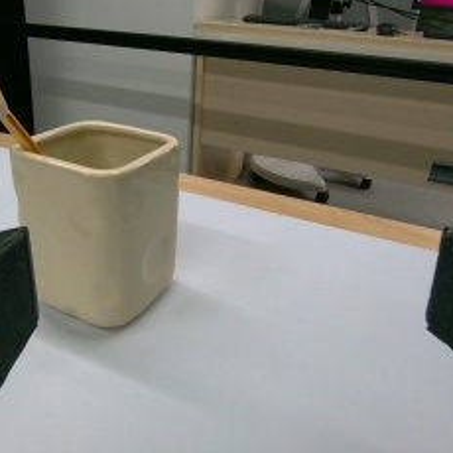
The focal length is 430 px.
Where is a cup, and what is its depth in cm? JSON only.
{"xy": [97, 184], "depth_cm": 21.4}
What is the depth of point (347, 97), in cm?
128.0
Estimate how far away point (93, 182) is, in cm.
21.4
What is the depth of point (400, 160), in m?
1.29
